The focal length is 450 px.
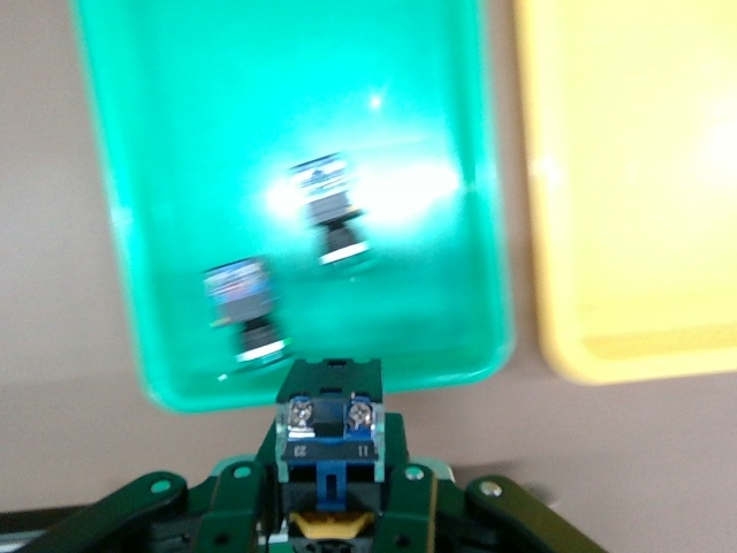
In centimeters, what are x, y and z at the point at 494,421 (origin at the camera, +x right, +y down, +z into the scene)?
(9.2, 10.7, 33.2)

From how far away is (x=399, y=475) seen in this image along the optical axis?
11.6cm

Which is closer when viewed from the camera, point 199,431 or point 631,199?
point 631,199

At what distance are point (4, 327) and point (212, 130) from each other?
21.7 centimetres

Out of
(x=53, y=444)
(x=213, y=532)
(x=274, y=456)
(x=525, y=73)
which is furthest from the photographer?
(x=53, y=444)

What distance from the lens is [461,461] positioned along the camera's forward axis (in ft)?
1.102

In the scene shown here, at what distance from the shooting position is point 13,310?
33.0cm

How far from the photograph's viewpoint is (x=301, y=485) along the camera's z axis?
0.372 feet

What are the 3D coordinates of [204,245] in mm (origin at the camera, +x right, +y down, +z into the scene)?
(-121, -23, 322)

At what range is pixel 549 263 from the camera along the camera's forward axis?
0.968 ft

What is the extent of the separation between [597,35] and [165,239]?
1.083ft

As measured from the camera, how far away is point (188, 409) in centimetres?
30.9

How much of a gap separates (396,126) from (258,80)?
0.330ft

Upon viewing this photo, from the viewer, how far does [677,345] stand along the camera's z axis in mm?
304

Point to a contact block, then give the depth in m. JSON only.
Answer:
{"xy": [329, 442], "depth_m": 0.114}

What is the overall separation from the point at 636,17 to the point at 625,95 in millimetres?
50

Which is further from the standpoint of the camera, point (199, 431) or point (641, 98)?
point (199, 431)

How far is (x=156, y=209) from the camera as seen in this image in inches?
12.37
